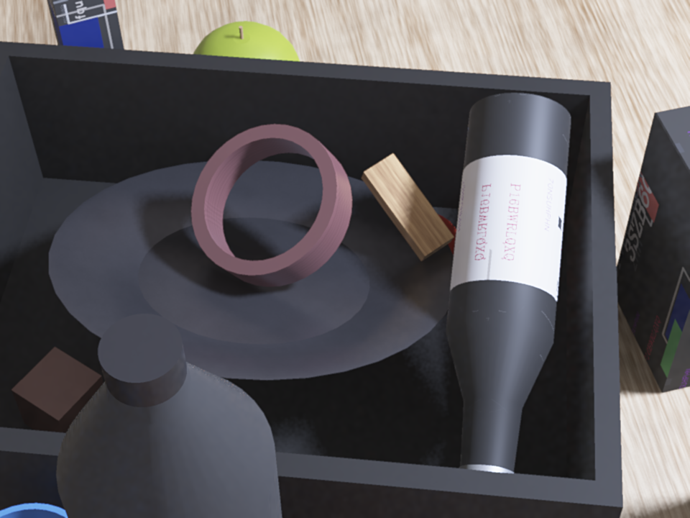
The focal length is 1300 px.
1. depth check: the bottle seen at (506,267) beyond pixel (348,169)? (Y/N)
N
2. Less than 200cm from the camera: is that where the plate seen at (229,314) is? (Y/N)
Y
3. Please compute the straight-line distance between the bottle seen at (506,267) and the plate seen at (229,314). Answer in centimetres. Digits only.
16.0
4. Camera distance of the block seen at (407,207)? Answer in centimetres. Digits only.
78.3
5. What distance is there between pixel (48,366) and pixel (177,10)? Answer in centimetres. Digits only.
37.9
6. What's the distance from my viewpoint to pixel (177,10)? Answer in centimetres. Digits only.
104.9
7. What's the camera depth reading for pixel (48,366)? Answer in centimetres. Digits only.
78.3
